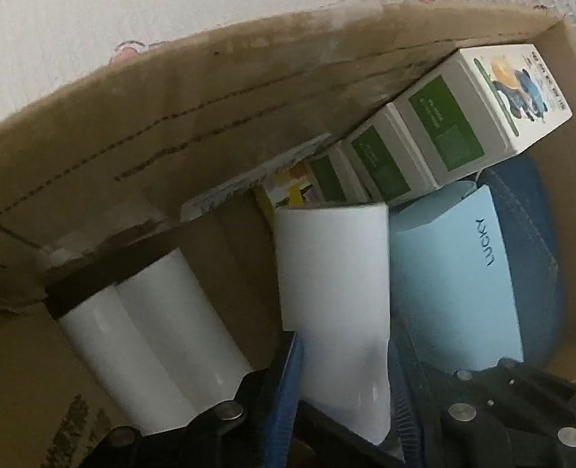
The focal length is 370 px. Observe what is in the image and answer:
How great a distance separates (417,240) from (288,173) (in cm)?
12.2

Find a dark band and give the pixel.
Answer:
(82,286)

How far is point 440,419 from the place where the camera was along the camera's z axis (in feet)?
0.222

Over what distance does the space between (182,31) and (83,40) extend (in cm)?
8.0

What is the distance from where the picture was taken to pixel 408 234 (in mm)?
145

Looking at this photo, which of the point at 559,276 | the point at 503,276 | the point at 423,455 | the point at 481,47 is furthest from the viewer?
the point at 559,276

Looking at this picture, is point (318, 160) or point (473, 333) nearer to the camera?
point (473, 333)

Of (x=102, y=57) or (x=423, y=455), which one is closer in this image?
(x=423, y=455)

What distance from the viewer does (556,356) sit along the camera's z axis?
0.695 ft

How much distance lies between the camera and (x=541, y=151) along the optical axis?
0.183 m

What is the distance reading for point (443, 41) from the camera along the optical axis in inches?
4.21

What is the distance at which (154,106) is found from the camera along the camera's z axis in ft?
0.227

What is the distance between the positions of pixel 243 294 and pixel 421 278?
0.465 ft

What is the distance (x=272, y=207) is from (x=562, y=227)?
20.0cm

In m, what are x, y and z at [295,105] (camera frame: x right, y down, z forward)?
(0.001, -0.042, 0.114)

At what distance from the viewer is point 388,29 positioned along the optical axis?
84 millimetres

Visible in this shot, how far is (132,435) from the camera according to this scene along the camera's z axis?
0.074 meters

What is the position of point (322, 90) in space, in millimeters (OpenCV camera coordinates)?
(10, -47, 111)
